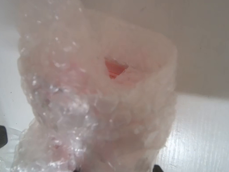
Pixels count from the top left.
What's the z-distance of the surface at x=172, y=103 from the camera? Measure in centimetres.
Around 13.8 centimetres
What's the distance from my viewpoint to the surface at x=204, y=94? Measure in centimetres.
Around 13.0 centimetres
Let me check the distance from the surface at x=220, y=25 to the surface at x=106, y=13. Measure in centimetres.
Around 9.7 centimetres
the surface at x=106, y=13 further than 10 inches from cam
No
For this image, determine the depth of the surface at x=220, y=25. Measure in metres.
Around 0.118 metres
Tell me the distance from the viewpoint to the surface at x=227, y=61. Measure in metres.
Around 0.120 metres
